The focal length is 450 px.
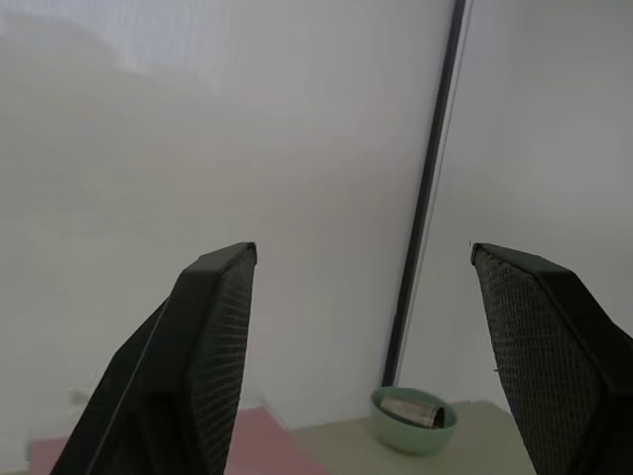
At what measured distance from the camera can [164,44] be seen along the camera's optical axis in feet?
2.031

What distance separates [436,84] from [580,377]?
86.4 cm

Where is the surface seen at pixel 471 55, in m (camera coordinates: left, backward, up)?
(-0.285, -0.820, 0.337)

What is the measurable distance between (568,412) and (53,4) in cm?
69.0

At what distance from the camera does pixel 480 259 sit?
3.97 inches

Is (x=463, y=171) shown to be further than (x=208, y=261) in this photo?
Yes

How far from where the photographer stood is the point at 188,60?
0.637 meters

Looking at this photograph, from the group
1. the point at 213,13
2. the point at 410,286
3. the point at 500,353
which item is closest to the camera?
the point at 500,353

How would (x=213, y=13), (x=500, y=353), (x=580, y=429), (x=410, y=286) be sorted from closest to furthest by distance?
(x=580, y=429) → (x=500, y=353) → (x=213, y=13) → (x=410, y=286)

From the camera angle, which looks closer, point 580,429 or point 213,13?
point 580,429

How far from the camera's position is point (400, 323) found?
92.5cm

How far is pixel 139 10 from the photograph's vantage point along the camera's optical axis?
0.597 m

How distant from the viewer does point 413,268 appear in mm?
903

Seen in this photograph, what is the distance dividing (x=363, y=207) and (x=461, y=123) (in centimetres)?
24.9

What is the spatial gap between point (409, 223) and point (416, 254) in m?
0.064

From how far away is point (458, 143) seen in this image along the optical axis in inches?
33.57

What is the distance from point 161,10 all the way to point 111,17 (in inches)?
2.60

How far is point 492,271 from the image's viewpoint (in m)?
0.093

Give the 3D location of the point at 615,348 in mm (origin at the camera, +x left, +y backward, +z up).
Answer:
(-42, -63, -16)

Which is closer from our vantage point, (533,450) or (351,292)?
(533,450)

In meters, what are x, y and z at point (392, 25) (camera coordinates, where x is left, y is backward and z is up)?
(-0.133, -0.782, 0.373)

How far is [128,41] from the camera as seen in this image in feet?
1.968
